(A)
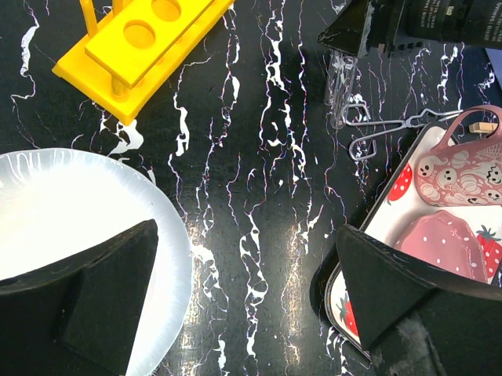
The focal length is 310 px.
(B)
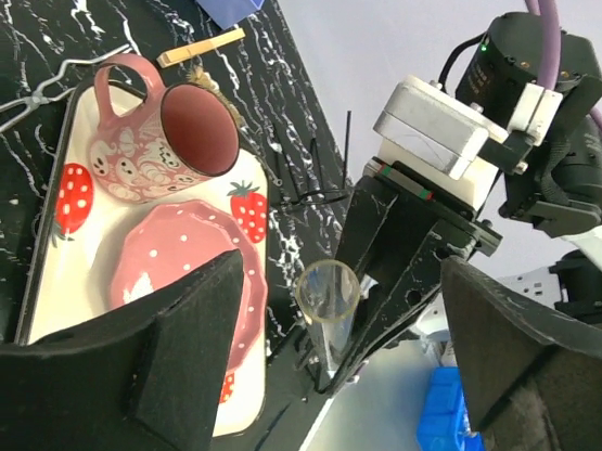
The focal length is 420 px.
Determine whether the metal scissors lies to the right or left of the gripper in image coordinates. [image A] right
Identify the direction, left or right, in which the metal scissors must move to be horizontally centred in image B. right
